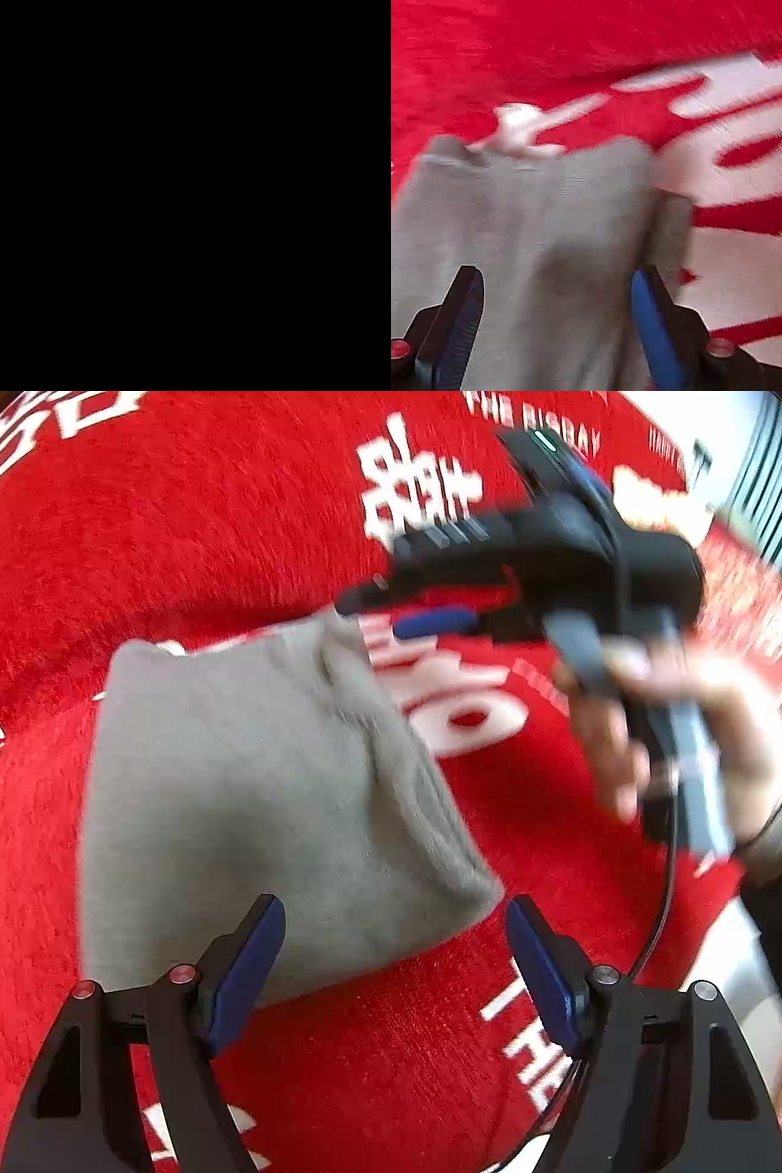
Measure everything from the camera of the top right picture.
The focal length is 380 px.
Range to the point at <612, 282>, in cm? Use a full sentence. The z-distance from the camera to the point at <612, 282> is 18.1 cm.
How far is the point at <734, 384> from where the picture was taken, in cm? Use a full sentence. The camera sees the point at <734, 384> at a depth of 6.7 cm.
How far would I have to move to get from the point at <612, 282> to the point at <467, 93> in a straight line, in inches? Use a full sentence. The straight-line distance between the point at <612, 282> and the point at <467, 93> is 8.1 in.
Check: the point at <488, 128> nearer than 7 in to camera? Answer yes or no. No
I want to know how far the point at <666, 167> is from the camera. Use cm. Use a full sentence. In this image, the depth of the point at <666, 167> is roughly 23.7 cm.
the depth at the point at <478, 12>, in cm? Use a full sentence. The point at <478, 12> appears at a camera distance of 23.2 cm.
